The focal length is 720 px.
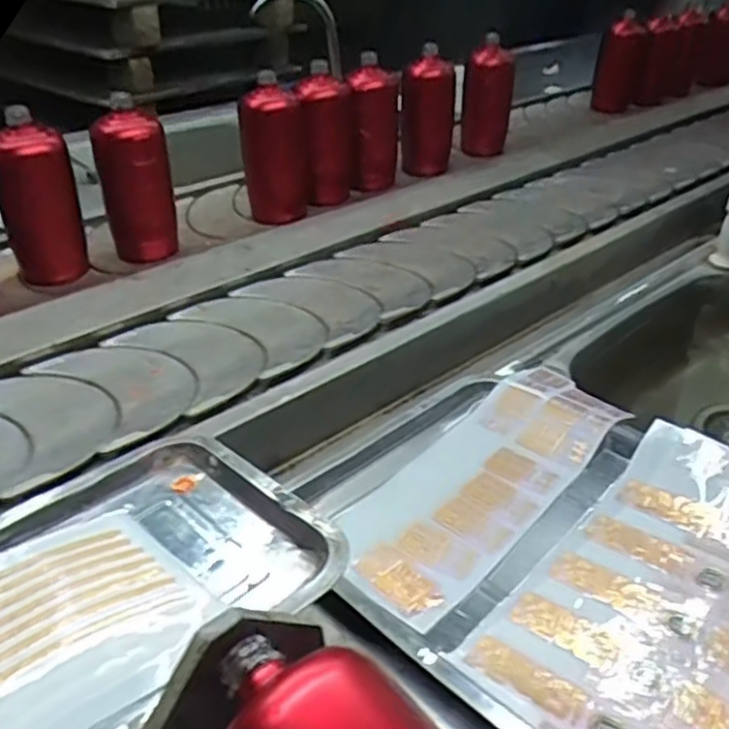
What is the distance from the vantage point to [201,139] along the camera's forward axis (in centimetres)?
132.8

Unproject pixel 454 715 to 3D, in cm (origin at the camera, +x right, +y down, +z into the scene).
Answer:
(5.0, 19.5, 39.8)

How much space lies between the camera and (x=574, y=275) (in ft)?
2.96

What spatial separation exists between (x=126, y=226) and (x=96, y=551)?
0.53 metres

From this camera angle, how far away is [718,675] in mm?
418

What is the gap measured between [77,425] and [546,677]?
42.1 centimetres

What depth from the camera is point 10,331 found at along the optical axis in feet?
2.41

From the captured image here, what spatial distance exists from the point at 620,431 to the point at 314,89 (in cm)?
66.8

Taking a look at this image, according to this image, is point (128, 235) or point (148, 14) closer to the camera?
point (128, 235)

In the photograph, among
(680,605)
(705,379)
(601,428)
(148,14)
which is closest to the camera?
(680,605)

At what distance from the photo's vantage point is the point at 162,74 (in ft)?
5.80

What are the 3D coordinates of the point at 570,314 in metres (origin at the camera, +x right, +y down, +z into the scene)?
(0.243, -0.059, 0.846)

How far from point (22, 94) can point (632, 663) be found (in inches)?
65.55

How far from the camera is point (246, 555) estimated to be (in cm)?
44.7

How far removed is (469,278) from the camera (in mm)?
840

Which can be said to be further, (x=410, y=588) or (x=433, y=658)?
(x=410, y=588)

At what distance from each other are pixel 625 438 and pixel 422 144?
753 millimetres

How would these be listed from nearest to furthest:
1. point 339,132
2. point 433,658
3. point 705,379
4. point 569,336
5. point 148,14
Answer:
point 433,658 < point 569,336 < point 705,379 < point 339,132 < point 148,14

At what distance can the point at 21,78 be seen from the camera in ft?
5.20

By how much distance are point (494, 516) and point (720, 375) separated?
47.3 centimetres

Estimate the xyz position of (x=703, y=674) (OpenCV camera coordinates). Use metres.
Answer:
(0.199, 0.182, 0.419)

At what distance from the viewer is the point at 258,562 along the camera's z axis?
44.0 centimetres
